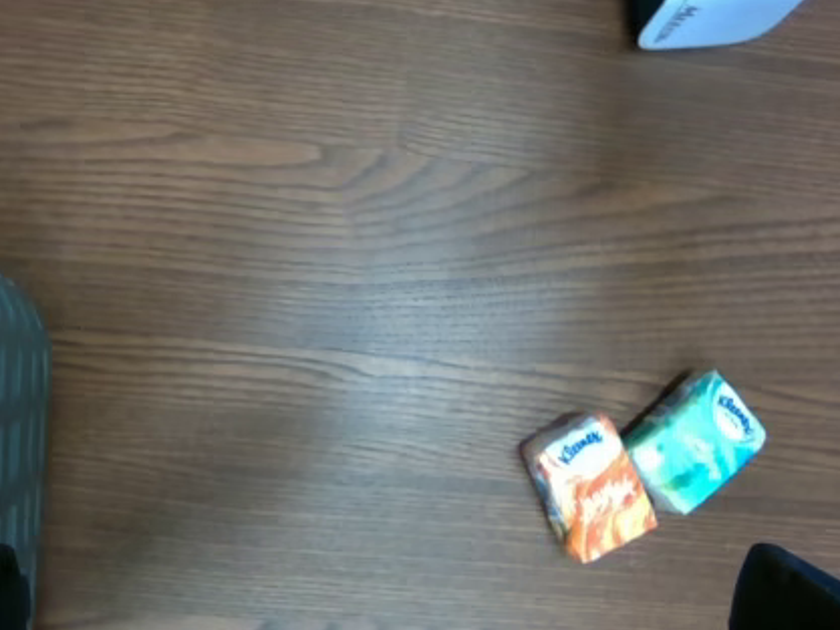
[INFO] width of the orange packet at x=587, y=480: 57 millimeters
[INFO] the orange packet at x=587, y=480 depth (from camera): 375 millimeters
